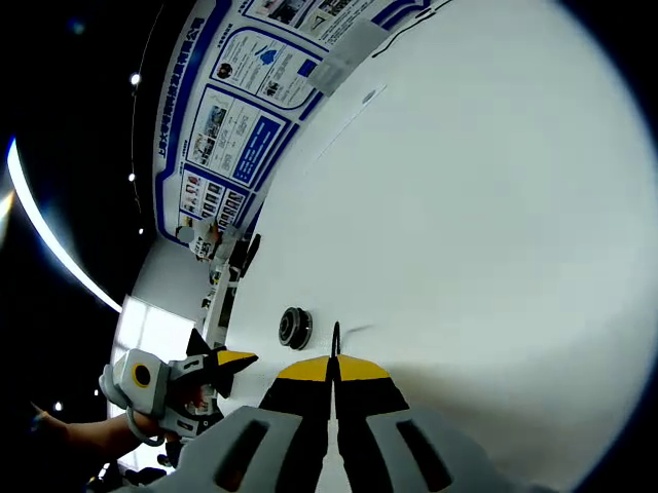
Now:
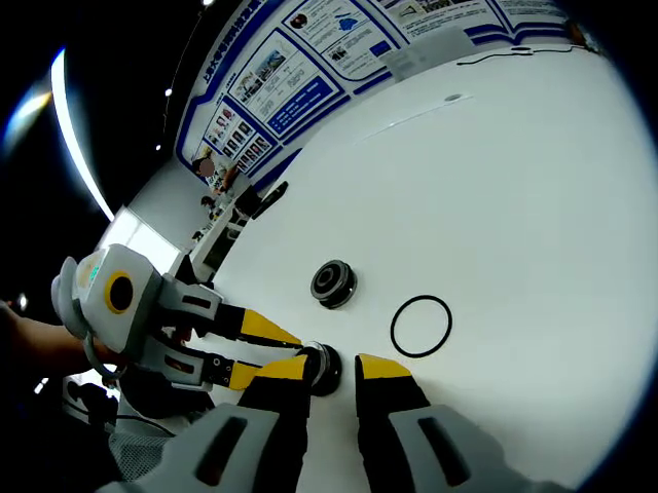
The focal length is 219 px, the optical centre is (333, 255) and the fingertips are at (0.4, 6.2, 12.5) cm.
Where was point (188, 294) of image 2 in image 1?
[186, 363]
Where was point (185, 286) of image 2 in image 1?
[185, 360]
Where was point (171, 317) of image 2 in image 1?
[183, 387]
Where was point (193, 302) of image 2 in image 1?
[190, 365]
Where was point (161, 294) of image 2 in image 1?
[171, 374]
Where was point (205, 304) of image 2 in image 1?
[196, 362]
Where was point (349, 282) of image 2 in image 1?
[303, 324]
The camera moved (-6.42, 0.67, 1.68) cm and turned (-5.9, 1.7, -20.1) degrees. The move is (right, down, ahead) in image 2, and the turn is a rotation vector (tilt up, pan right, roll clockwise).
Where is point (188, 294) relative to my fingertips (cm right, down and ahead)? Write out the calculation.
Same point in image 1: (186, 363)
Lens distortion: too large to triangulate
Depth by eye ≈ 14.4 cm
Right of the camera ≈ -11.4 cm
Down from the camera ≈ 3.1 cm
From the fingertips = (right, down, depth) − fingertips = (-11.4, 3.1, 14.4) − (0.4, 6.2, 12.5) = (-11.8, -3.1, 1.9) cm
Would closing now pinch that exact spot? no
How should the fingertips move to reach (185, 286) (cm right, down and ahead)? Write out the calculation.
Same point in image 1: (185, 360)
Lens distortion: too large to triangulate
Depth by eye ≈ 14.7 cm
Right of the camera ≈ -12.0 cm
Down from the camera ≈ 2.5 cm
From the fingertips = (right, down, depth) − fingertips = (-12.0, 2.5, 14.7) − (0.4, 6.2, 12.5) = (-12.4, -3.7, 2.2) cm
Would closing now pinch that exact spot? no
